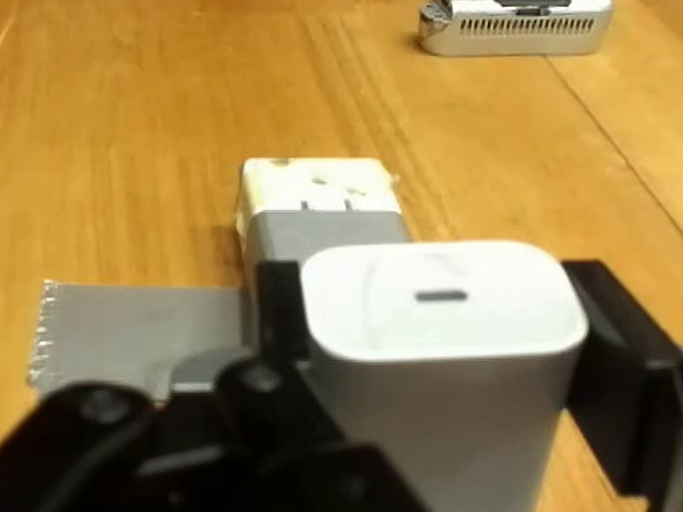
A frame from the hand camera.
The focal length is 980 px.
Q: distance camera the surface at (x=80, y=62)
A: Approx. 39.5cm
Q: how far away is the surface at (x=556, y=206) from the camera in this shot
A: Approx. 34.8cm
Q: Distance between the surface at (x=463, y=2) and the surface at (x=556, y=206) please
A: Approx. 12.3cm
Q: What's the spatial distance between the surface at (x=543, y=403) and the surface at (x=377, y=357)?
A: Approx. 2.9cm
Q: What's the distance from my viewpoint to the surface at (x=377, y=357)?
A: Approx. 14.1cm
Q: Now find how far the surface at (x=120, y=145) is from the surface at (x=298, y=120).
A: Approx. 7.0cm
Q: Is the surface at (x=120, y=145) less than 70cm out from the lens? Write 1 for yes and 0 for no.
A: 1
